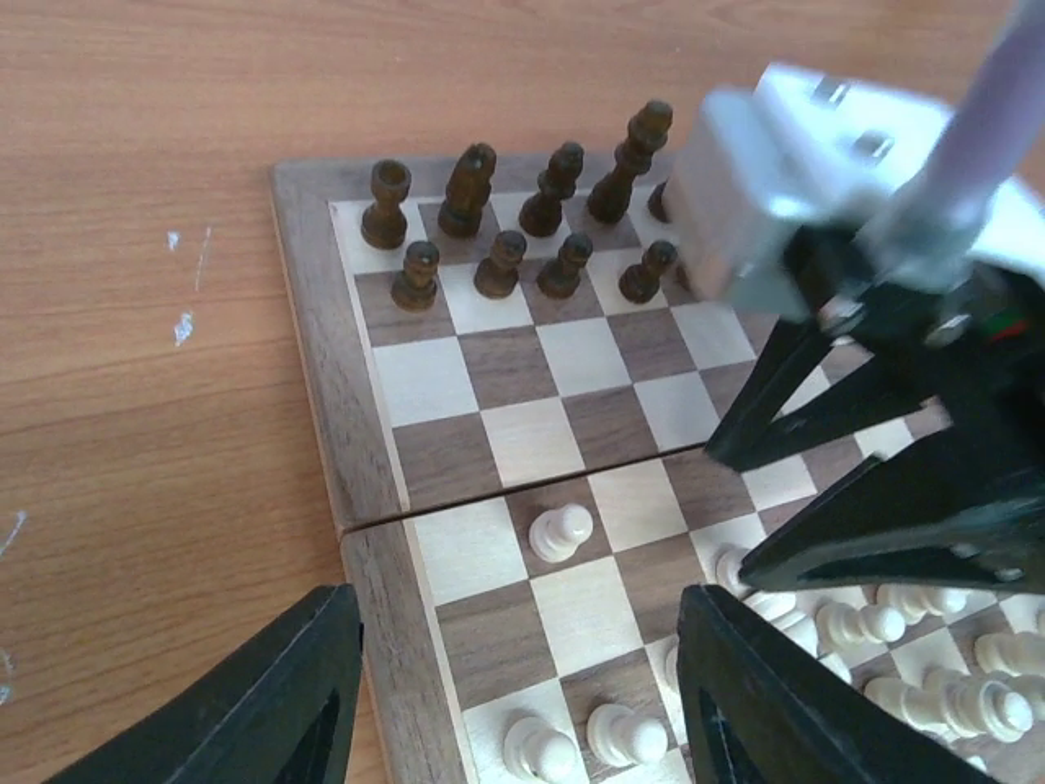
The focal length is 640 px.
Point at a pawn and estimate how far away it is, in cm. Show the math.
Position in the image: (564, 530)
Edges: (537, 554), (583, 507)
Size in the image = √((583 − 537)² + (554 − 507)²) = 66 px
Real size ≈ 2.1 cm
Distance from the camera = focal length × real size ÷ size in the image = 640 × 2.1 ÷ 66 = 20.4 cm
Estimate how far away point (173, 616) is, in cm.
19.1
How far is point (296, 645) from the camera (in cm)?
7.2
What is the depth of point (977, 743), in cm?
22.1
